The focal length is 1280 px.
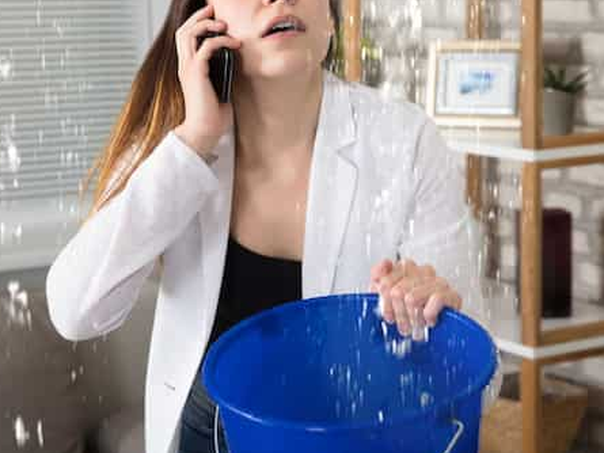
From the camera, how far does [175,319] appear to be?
163cm

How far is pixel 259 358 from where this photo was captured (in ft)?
4.85

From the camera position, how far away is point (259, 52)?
160 centimetres

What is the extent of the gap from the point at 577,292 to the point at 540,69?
61cm

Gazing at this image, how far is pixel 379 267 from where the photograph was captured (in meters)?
1.33

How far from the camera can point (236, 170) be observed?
1.71 metres

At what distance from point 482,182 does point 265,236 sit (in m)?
1.46

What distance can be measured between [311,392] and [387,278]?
314 mm

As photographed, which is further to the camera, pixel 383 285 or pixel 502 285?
pixel 502 285

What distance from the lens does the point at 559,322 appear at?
2.62 m

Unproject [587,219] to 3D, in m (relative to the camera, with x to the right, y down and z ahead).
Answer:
(0.61, -0.02, 2.78)

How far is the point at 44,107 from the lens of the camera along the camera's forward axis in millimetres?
3134

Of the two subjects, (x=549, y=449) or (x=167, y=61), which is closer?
(x=167, y=61)

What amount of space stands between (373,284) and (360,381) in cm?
27

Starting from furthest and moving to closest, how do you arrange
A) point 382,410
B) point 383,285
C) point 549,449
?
point 549,449 > point 382,410 > point 383,285

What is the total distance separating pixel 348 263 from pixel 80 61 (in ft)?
5.81

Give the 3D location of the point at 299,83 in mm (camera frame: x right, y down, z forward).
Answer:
(-4, -186, 1657)

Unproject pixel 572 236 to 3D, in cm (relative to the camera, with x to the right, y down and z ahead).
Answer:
(58, 2, 278)

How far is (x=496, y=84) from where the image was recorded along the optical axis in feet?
8.87

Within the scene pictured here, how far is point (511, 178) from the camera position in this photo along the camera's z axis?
9.70 feet

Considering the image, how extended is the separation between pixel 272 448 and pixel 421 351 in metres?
0.30

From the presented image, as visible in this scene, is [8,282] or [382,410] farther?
[8,282]

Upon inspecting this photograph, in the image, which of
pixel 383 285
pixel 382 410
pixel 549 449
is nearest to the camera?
pixel 383 285
